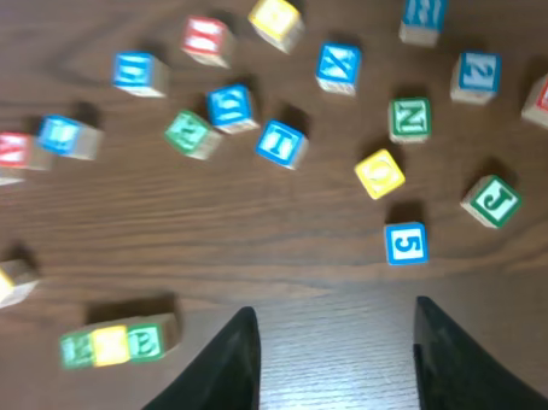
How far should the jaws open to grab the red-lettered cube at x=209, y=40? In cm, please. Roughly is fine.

4 centimeters

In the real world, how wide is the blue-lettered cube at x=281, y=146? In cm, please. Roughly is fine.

4 centimeters

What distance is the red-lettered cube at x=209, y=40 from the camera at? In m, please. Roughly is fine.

0.33 meters

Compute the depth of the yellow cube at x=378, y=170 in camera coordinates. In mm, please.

310 millimeters

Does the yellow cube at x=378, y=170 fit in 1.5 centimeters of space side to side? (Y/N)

N

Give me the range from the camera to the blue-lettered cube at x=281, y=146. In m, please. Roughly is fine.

0.32 meters

